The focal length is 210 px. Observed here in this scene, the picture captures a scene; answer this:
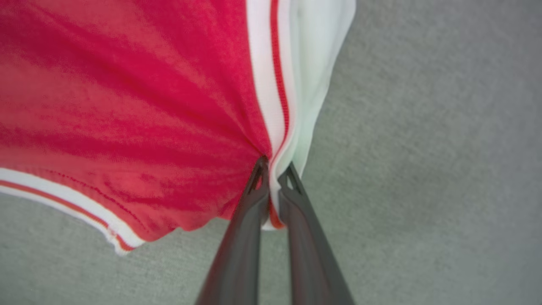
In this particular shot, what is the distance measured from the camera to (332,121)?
109mm

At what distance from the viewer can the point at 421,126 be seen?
0.392 feet

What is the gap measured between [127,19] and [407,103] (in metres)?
0.149

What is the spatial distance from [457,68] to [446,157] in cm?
5.4

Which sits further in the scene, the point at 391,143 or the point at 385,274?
the point at 385,274

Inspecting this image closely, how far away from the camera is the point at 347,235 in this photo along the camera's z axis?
13.3 centimetres

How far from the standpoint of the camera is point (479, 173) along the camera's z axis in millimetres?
138

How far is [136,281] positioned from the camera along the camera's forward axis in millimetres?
126

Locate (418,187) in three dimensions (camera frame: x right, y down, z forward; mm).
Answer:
(96, 23, 131)

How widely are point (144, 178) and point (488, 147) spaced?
0.220 metres

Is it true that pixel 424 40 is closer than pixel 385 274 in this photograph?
Yes

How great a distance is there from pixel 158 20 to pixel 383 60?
0.113 m

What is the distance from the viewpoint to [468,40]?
112 mm

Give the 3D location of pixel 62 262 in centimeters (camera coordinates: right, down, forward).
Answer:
(-12.3, 6.6, 11.5)

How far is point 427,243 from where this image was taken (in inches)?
5.81

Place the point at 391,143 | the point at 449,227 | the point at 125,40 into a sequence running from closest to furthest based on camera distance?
1. the point at 125,40
2. the point at 391,143
3. the point at 449,227

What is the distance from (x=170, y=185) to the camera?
11.4 centimetres
